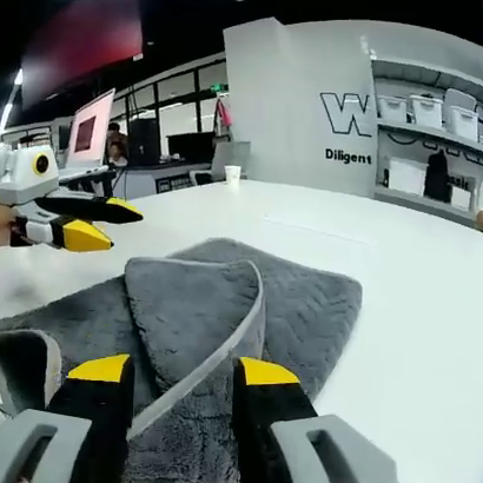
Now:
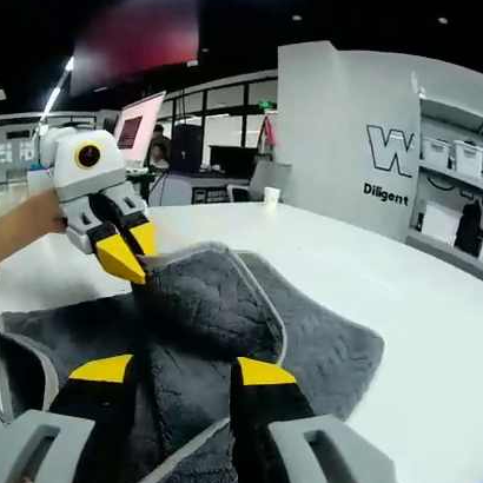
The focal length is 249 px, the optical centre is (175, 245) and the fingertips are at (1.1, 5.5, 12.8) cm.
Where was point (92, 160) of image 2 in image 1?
[44, 166]
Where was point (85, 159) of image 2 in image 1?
[39, 166]
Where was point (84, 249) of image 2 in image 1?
[50, 239]
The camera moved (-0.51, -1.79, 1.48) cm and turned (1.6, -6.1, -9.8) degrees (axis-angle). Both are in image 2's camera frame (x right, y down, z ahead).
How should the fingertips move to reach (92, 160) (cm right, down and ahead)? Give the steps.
Same point in image 1: (44, 166)
Lens distortion: too large to triangulate
Depth by eye: about 23.0 cm
Right of the camera: about -8.4 cm
Down from the camera: about -8.6 cm
Offset = (right, down, depth) - fingertips = (-8.4, -8.6, 23.0) - (1.1, 5.5, 12.8) = (-9.5, -14.1, 10.2) cm
Between the fingers? no
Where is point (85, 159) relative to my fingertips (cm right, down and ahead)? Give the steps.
Same point in image 1: (39, 166)
Lens distortion: too large to triangulate
Depth by eye: about 22.5 cm
Right of the camera: about -9.0 cm
Down from the camera: about -8.6 cm
Offset = (right, down, depth) - fingertips = (-9.0, -8.6, 22.5) - (1.1, 5.5, 12.8) = (-10.1, -14.1, 9.7) cm
Between the fingers? no
